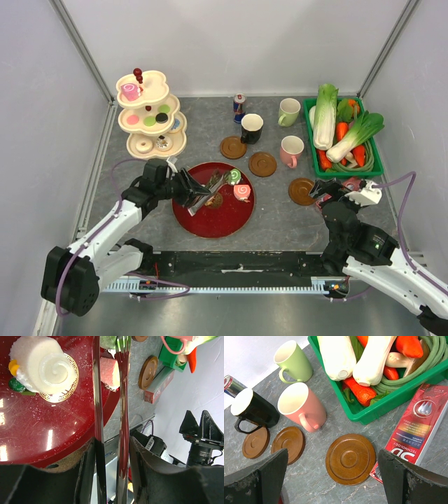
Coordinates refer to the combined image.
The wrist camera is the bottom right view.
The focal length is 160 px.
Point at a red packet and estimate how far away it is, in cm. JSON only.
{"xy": [422, 427], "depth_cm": 26.0}
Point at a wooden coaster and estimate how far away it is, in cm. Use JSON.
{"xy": [350, 458], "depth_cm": 33.1}
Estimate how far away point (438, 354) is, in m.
0.28
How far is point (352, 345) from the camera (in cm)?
39.0
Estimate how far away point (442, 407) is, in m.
0.26
